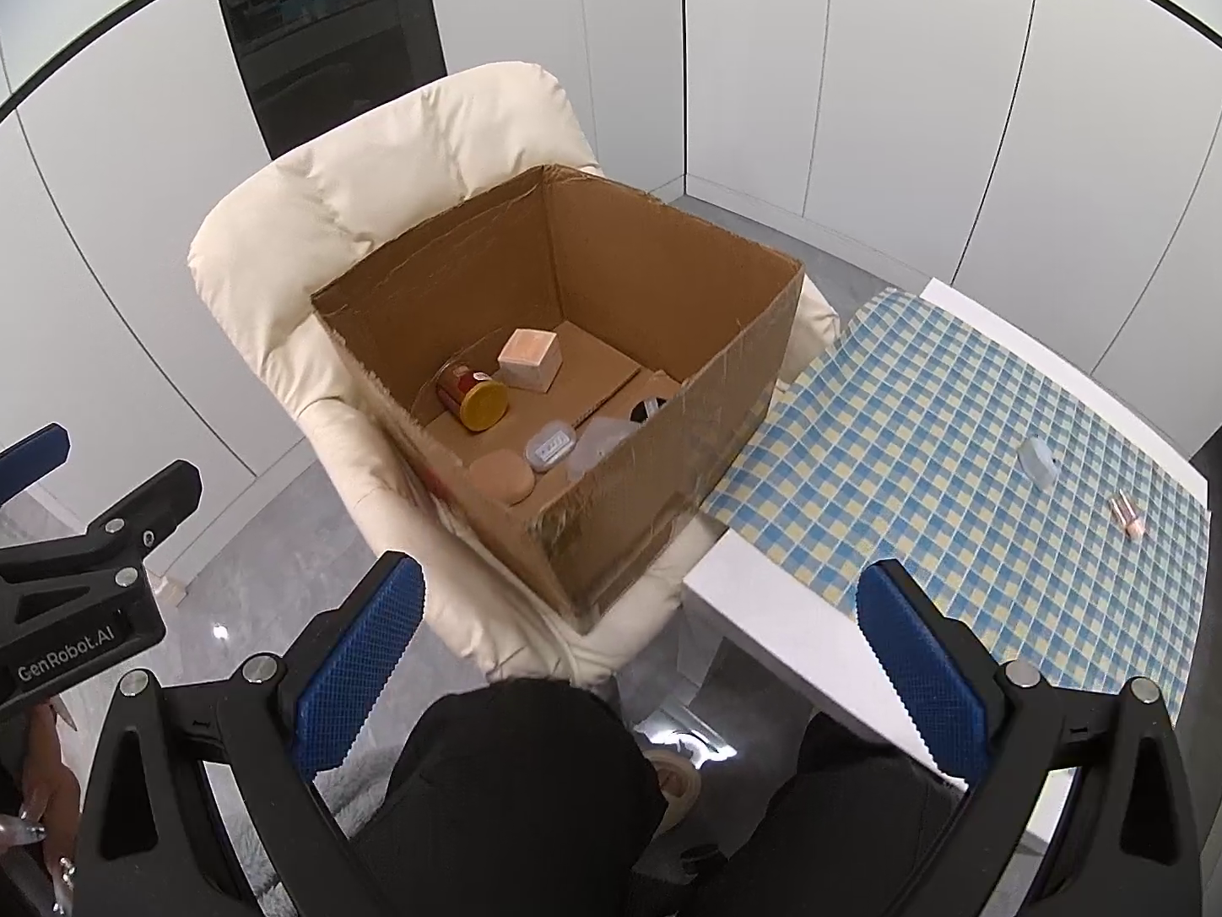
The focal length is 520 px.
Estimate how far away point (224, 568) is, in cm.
86.2
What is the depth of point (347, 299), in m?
0.394
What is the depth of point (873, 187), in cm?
115.3
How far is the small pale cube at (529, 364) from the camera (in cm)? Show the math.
True size ≈ 6.6 cm
Endpoints: (525, 390), (535, 330)
Apparent size = sqrt((535 - 525)^2 + (390 - 330)^2) = 61 px
Depth = focal length * true size / apparent size = 520 * 6.6 / 61 = 56.3 cm
